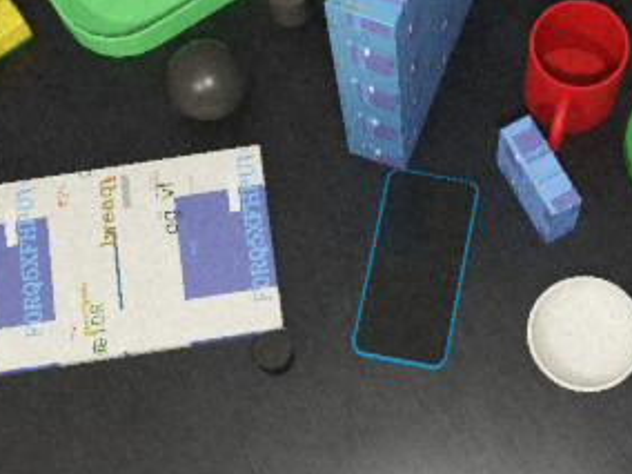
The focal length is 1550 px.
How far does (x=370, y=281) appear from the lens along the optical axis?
123.3 centimetres

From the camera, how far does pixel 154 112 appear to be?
1.297 metres

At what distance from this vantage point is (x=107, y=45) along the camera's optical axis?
1293mm

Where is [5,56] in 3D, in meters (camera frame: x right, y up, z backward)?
(-0.264, 0.154, -1.322)

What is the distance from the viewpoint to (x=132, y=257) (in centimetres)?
125.1

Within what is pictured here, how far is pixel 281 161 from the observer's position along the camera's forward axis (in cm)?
127.6

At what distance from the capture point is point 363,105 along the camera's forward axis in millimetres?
1152

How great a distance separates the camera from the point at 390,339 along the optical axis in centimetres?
121.9

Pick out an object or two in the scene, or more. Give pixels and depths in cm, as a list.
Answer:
- cap (274,352): 120.4 cm

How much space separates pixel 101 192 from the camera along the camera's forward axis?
1269 mm
